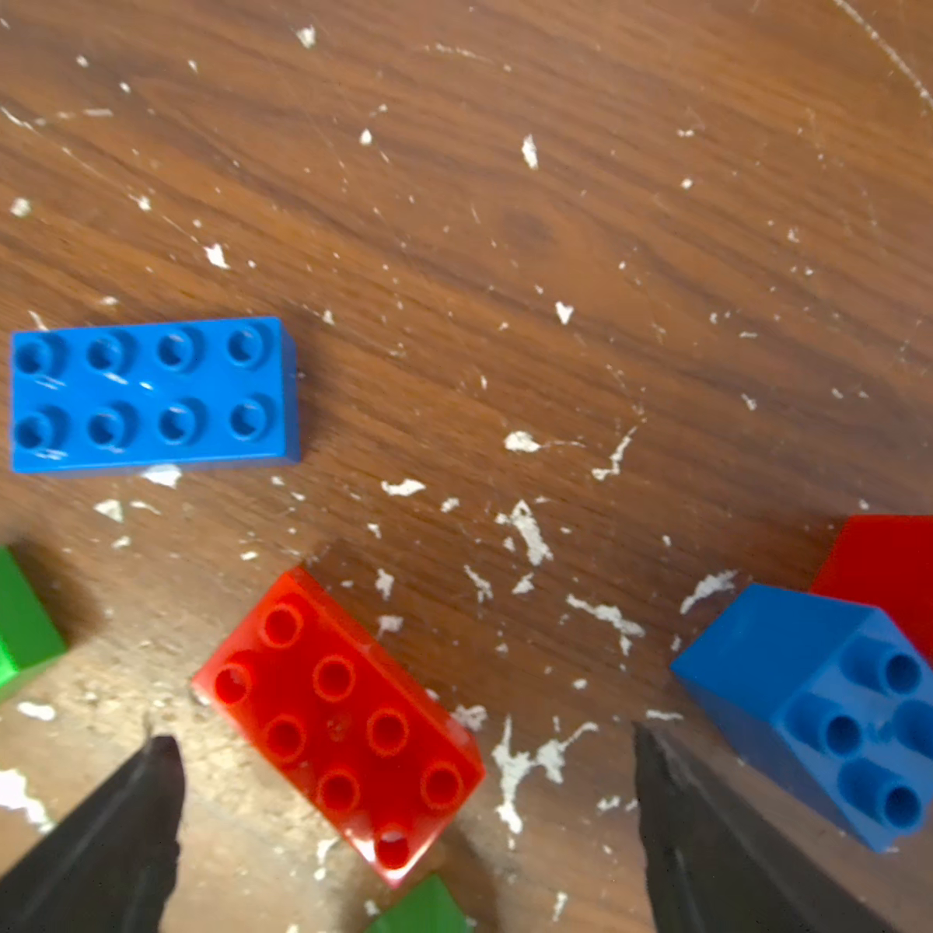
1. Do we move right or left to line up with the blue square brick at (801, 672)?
It's right for the blue square brick at (801, 672).
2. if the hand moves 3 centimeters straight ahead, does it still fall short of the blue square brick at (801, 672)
no
